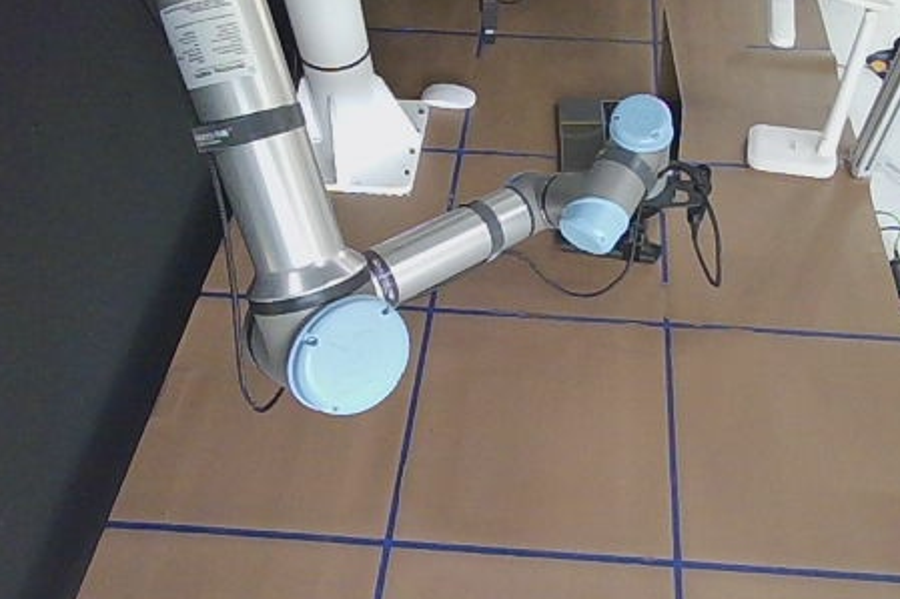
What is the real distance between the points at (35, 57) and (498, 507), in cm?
83.3
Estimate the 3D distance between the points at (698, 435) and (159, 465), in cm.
80.2
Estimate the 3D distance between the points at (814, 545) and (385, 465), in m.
0.618
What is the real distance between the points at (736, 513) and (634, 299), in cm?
40.0
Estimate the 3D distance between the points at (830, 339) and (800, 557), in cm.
38.4
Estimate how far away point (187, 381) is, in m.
1.172
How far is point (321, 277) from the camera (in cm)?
66.1
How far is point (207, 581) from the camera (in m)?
0.996
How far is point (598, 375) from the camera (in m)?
1.180
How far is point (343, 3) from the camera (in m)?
1.190
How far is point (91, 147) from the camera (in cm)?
106.9
